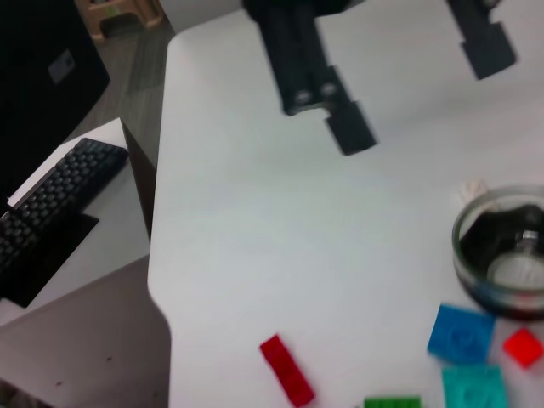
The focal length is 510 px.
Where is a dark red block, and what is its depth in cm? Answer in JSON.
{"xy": [295, 386], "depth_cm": 31.7}
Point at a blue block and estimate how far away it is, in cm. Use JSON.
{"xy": [461, 335], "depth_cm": 30.2}
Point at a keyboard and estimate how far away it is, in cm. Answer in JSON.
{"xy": [83, 172], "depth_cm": 86.4}
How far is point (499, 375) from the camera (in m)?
0.281
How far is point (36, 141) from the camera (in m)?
0.773
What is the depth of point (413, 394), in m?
0.298
